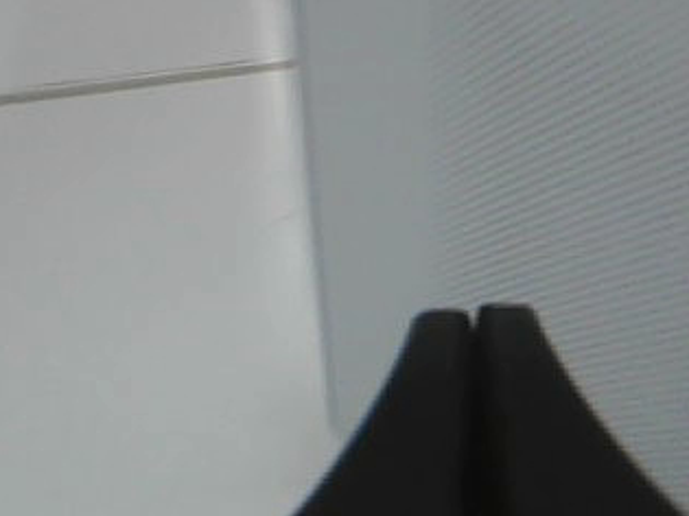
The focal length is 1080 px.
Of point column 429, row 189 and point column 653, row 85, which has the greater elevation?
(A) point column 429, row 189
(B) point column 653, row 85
B
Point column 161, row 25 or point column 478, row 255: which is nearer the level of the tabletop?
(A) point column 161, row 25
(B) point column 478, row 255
A
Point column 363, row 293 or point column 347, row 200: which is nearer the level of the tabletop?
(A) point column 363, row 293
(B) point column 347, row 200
A
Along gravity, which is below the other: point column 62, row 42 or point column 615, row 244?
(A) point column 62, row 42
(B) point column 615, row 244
A
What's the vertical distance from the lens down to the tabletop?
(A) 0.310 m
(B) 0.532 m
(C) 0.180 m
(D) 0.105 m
A
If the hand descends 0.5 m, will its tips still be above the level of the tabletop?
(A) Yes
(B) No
B
